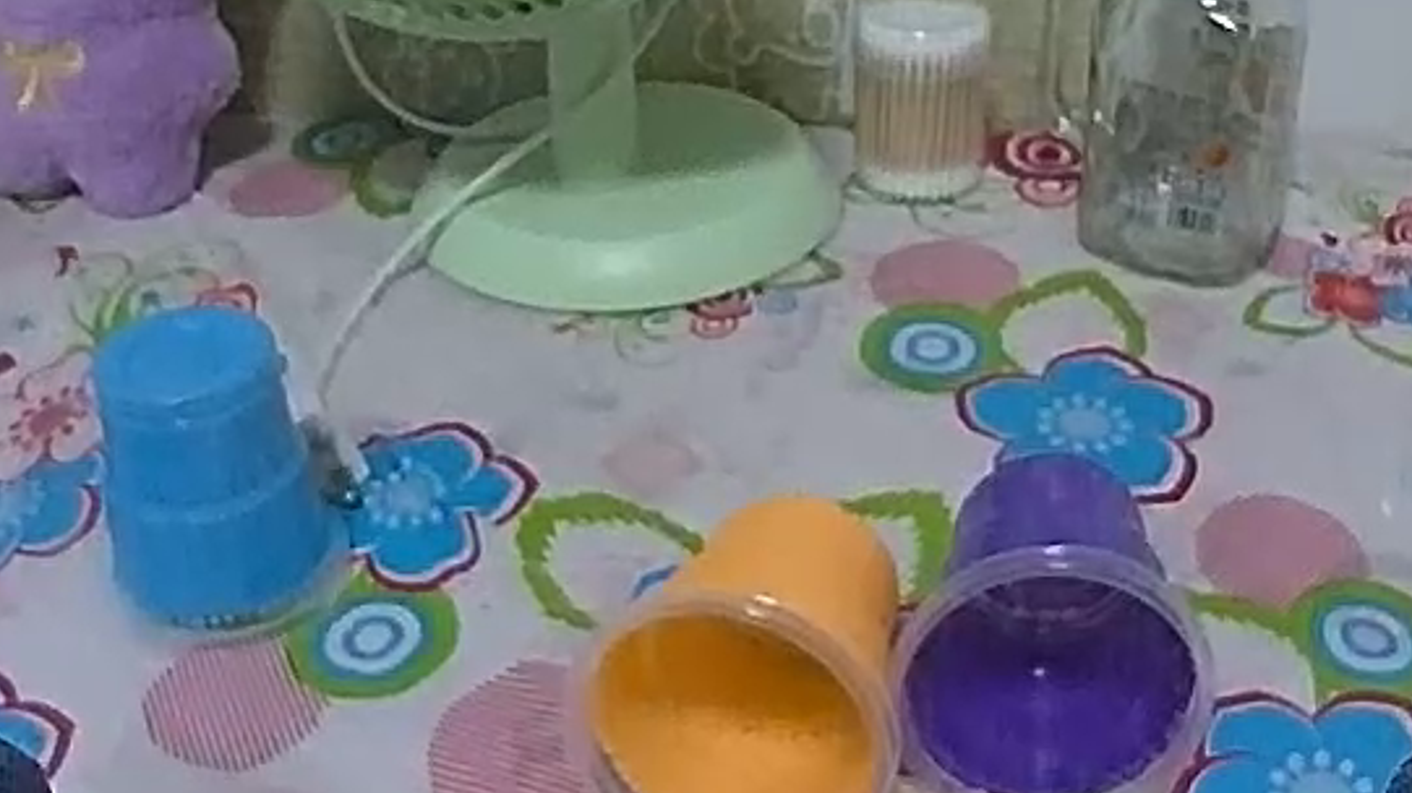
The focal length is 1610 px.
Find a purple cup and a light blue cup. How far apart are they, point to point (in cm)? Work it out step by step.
Purple cup: at (1055, 635), depth ≈ 42.8 cm
Light blue cup: at (199, 470), depth ≈ 42.0 cm
Difference across the image ≈ 23.8 cm
Depth difference = 42.8 - 42.0 = 0.8 cm
Distance = √(difference across the image² + depth difference²) = √(23.8² + 0.8²) = 23.8 cm
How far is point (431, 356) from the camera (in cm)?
57.6
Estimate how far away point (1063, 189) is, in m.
0.673
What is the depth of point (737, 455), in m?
0.519
